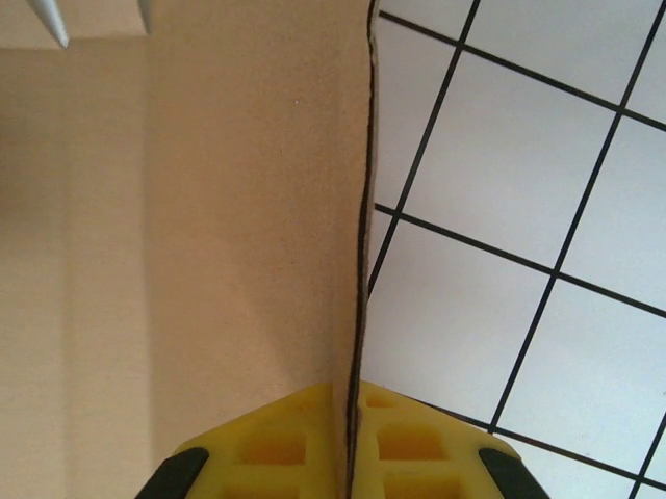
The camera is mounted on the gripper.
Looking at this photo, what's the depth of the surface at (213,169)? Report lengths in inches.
It's roughly 8.5 inches from the lens.
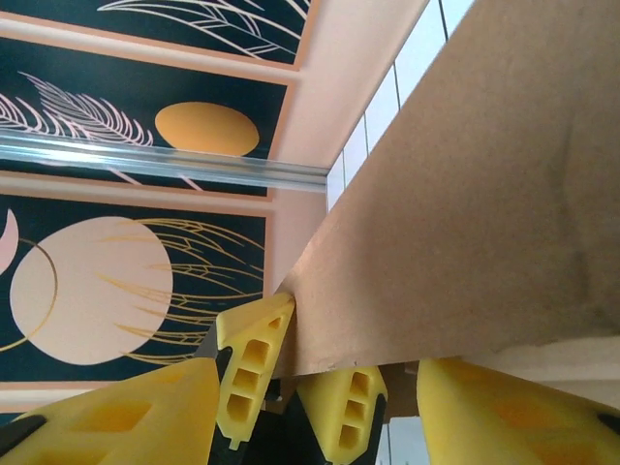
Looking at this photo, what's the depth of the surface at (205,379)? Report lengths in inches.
It's roughly 3.3 inches from the lens.
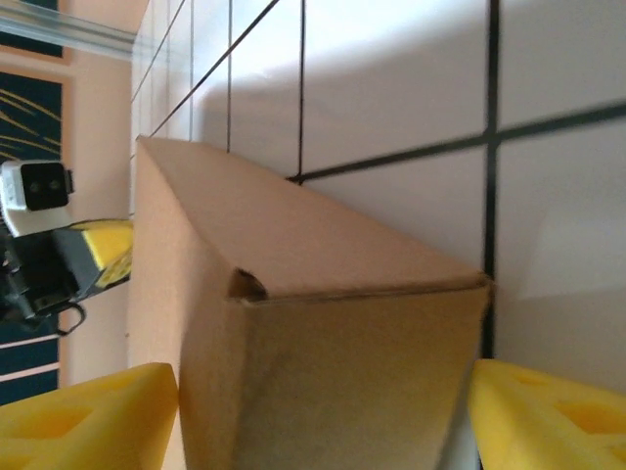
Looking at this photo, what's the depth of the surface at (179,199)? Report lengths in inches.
It's roughly 4.5 inches from the lens.
